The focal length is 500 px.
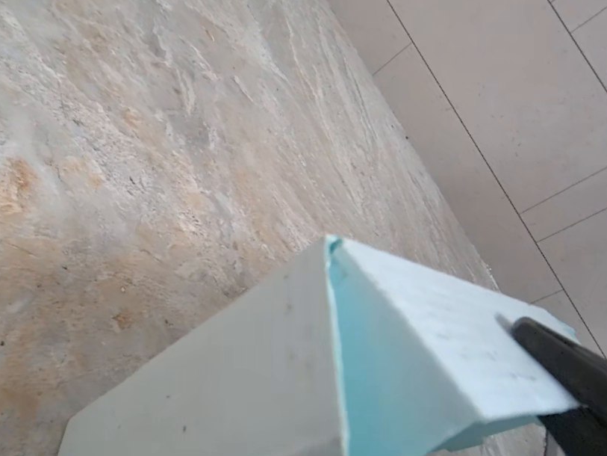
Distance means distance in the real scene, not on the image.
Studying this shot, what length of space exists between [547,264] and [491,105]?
0.624 ft

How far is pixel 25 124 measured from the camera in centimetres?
18.4

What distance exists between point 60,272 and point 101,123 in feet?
0.274

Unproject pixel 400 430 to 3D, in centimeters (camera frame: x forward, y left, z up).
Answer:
(8.6, -1.5, -3.1)

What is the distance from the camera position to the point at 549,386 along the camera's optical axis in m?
0.127

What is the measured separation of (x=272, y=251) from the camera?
0.945 ft

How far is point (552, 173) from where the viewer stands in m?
0.683

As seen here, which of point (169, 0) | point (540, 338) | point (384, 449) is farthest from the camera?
point (169, 0)

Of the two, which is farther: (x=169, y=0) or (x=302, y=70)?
(x=302, y=70)

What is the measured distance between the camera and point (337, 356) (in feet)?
0.271

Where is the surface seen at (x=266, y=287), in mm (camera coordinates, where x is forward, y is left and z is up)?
(108, 9, -12)

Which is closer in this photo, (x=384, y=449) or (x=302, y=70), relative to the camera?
(x=384, y=449)

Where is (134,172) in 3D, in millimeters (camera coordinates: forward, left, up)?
(225, 79, 24)

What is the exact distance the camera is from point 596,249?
0.678 meters

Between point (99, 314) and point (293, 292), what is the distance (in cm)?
10.0

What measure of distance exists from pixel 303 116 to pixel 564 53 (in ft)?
1.227

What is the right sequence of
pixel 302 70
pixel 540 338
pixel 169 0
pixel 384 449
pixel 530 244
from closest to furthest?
pixel 384 449, pixel 540 338, pixel 169 0, pixel 302 70, pixel 530 244

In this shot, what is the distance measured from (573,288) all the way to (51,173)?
0.657 m

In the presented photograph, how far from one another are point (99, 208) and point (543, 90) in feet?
1.978

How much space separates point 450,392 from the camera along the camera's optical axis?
87 mm

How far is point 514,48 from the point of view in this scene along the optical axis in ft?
2.232

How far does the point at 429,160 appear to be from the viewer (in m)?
0.726

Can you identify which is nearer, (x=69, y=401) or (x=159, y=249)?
(x=69, y=401)
